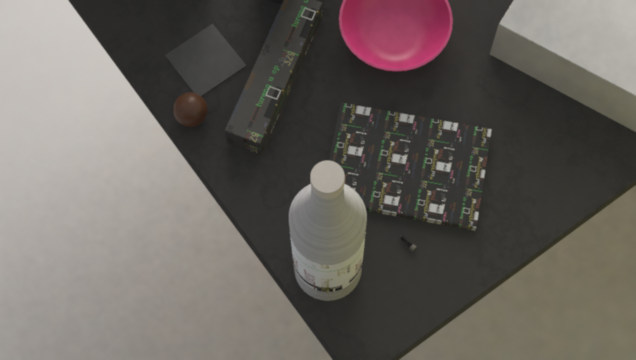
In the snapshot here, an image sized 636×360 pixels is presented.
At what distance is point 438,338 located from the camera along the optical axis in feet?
6.054

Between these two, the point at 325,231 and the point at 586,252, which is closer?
the point at 325,231

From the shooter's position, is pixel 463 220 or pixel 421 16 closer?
pixel 463 220

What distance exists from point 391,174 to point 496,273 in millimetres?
163

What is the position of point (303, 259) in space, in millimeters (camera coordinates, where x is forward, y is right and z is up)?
(1123, -15, -80)

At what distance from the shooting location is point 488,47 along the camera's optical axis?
1352mm

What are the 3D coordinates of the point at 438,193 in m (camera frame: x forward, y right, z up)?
(1.277, 0.137, -0.016)

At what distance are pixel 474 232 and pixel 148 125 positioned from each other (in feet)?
2.842

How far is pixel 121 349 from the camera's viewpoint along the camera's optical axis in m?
1.844

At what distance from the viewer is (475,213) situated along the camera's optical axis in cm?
126.9

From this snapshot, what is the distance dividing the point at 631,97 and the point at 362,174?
12.35 inches

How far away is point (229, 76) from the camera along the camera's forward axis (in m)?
1.340

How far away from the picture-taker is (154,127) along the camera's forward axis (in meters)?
1.978

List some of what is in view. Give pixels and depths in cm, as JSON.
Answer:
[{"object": "box", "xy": [274, 75], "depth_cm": 129.8}, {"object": "book", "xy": [412, 164], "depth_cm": 128.9}]

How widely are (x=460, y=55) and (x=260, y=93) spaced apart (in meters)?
0.250

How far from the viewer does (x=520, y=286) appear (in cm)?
187.4

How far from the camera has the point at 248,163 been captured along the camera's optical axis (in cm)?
130.5
